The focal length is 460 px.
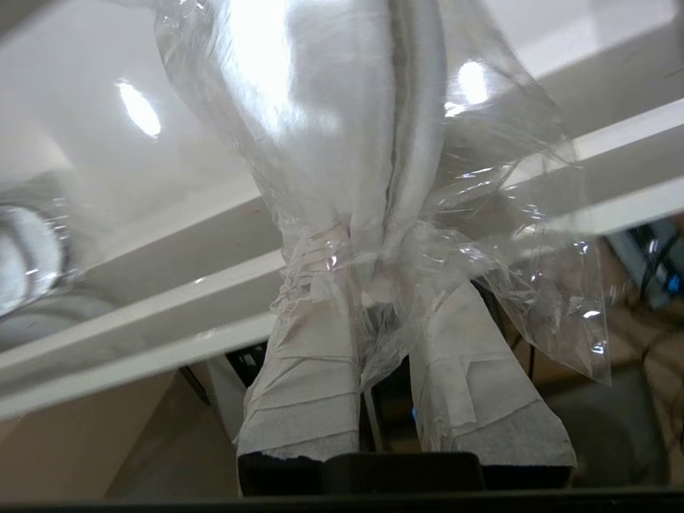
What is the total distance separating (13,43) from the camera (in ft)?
1.41

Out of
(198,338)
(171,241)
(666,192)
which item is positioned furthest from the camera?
(171,241)

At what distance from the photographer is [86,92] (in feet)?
1.46

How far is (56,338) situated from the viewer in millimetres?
427

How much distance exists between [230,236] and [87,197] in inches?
7.15

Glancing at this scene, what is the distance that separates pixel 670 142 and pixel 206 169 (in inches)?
15.27

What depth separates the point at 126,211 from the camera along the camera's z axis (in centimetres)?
51.3

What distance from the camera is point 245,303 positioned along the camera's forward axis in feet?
1.10

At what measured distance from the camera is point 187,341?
0.33m

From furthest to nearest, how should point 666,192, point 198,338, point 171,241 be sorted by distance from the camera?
point 171,241 → point 198,338 → point 666,192

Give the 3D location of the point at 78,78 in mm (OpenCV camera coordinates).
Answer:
(-256, -173, 440)

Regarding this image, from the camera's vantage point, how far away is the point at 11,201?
0.53 m

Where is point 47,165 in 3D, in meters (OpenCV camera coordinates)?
(-0.324, -0.100, 0.496)

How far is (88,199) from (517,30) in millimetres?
464

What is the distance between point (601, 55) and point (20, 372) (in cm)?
56.9

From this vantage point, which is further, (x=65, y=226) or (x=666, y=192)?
(x=65, y=226)

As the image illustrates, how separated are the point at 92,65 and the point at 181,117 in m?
0.10

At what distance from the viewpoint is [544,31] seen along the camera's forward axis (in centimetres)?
36.4

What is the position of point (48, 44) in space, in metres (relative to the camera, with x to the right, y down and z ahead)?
(-0.277, -0.200, 0.427)

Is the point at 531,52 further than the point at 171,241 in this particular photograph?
No

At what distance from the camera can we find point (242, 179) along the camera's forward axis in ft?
1.54

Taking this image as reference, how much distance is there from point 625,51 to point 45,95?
53.0 centimetres

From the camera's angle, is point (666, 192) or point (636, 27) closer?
point (666, 192)
